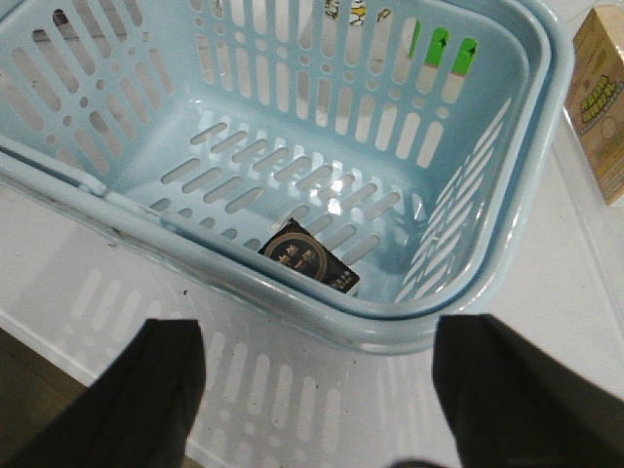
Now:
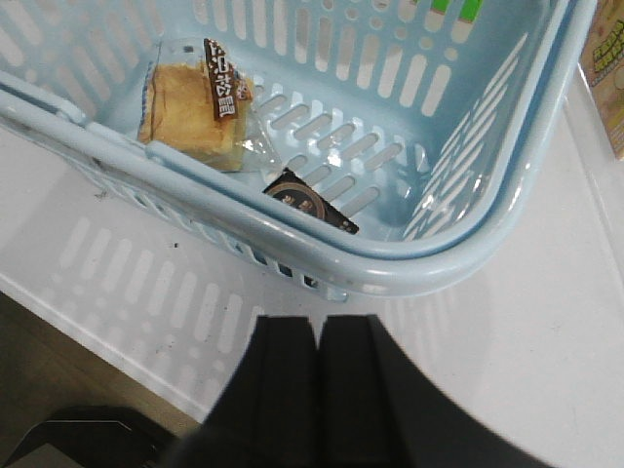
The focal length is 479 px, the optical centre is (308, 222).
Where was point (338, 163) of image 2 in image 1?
[339, 212]
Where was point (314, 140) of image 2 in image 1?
[315, 191]
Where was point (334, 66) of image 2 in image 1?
[334, 122]
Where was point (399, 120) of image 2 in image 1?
[396, 170]
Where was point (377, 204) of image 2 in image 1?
[377, 251]
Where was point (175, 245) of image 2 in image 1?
[184, 292]
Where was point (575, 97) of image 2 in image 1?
[565, 144]
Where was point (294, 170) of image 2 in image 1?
[298, 219]
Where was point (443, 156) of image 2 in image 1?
[438, 207]
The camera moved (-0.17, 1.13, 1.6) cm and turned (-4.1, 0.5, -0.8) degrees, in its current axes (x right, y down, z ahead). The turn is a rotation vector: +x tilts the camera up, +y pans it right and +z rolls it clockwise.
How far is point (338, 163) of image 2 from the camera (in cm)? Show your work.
Same point in image 1: (339, 212)
Lens distortion: small
Without the rotation = (339, 212) rotated by (4.1, -0.5, 0.8) degrees = (335, 178)
Disparity in y = 178 - 163 = 15 px
Pixels from centre = 178 - 222 = -44 px
Depth = (focal length · move down - pixels from centre · move ahead) / disparity = (479 · 1.13 - (-44) · 1.6) / 15 = (541.27 - (-70.4)) / 15 = 611.67 / 15 = 40.8 cm
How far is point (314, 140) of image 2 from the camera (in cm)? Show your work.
Same point in image 1: (315, 191)
Lens distortion: small
Without the rotation = (315, 191) rotated by (4.1, -0.5, 0.8) degrees = (312, 156)
Disparity in y = 156 - 140 = 16 px
Pixels from centre = 156 - 222 = -66 px
Depth = (focal length · move down - pixels from centre · move ahead) / disparity = (479 · 1.13 - (-66) · 1.6) / 16 = (541.27 - (-105.6)) / 16 = 646.87 / 16 = 40.4 cm
